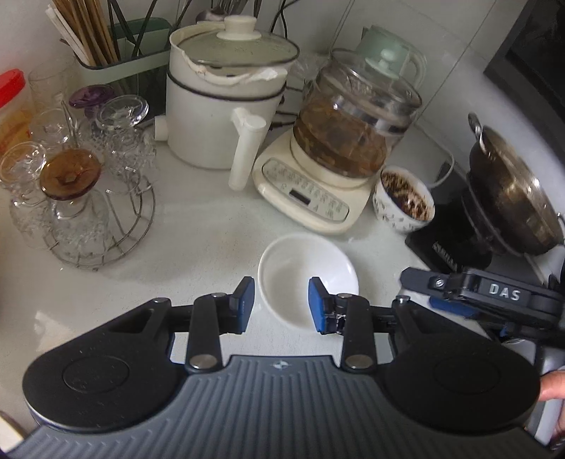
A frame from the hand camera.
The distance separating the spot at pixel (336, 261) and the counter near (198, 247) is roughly 0.170 metres.
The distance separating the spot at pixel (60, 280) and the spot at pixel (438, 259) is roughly 0.583 metres.
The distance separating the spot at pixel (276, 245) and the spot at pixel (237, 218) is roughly 0.087 metres.
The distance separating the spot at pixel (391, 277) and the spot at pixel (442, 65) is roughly 0.691 metres.
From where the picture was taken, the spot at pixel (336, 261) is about 0.317 metres away.
